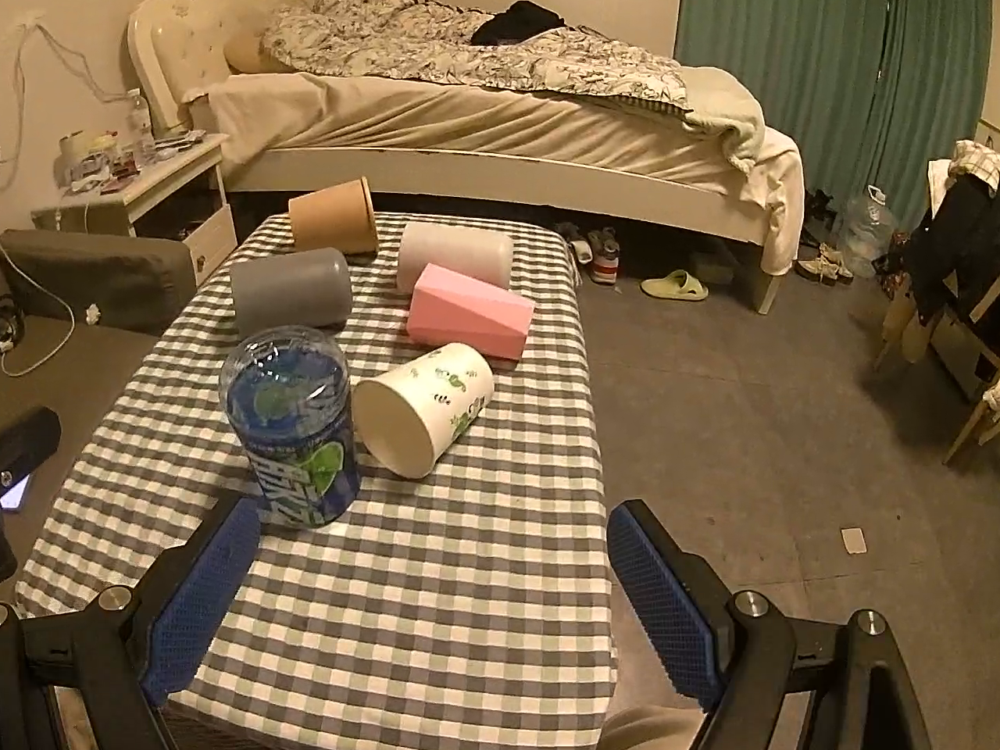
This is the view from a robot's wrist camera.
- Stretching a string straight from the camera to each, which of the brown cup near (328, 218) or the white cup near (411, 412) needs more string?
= the brown cup
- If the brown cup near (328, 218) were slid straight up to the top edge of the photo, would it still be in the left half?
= yes
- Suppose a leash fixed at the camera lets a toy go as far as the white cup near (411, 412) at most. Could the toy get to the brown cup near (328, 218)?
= no
